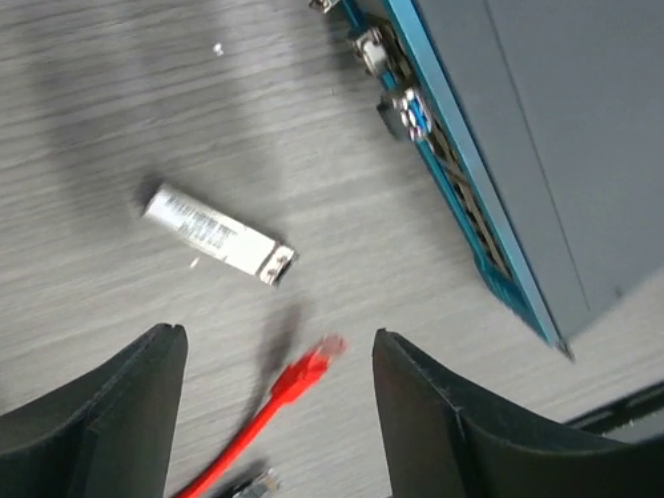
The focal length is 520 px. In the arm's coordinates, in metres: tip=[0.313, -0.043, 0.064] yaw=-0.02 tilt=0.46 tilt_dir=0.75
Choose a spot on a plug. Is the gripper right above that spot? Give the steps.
Plug: pixel (218, 233)
Spot straight below the gripper: (235, 259)
Error right in the picture: about -0.005 m
Error up in the picture: about 0.010 m
Picture right, in the arm's axes = (cos(yaw), sin(yaw)) = (cos(-0.02), sin(-0.02)) = (1.000, -0.020)
Picture up, in the arm's axes = (-sin(yaw), cos(yaw)) = (0.020, 1.000)
Move = error right * picture right + error up * picture up = -0.005 * (1.000, -0.020) + 0.010 * (0.020, 1.000) = (-0.005, 0.010) m
Target = tip + move = (0.313, -0.043) + (-0.005, 0.010) = (0.308, -0.033) m
Distance to move = sqrt((-0.005)^2 + 0.010^2) = 0.011 m
Lined up (within 0.02 m)? 0.011 < 0.02, so yes
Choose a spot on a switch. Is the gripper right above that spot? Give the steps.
Switch: pixel (554, 96)
Spot straight below the gripper: (235, 259)
Error right in the picture: about 0.088 m
Error up in the picture: about 0.058 m
Picture right, in the arm's axes = (cos(yaw), sin(yaw)) = (cos(-0.02), sin(-0.02)) = (1.000, -0.020)
Picture up, in the arm's axes = (-sin(yaw), cos(yaw)) = (0.020, 1.000)
Move = error right * picture right + error up * picture up = 0.088 * (1.000, -0.020) + 0.058 * (0.020, 1.000) = (0.089, 0.056) m
Target = tip + move = (0.313, -0.043) + (0.089, 0.056) = (0.402, 0.013) m
Distance to move = sqrt(0.089^2 + 0.056^2) = 0.105 m
Lined up (within 0.02 m)? 0.105 >= 0.02, so no
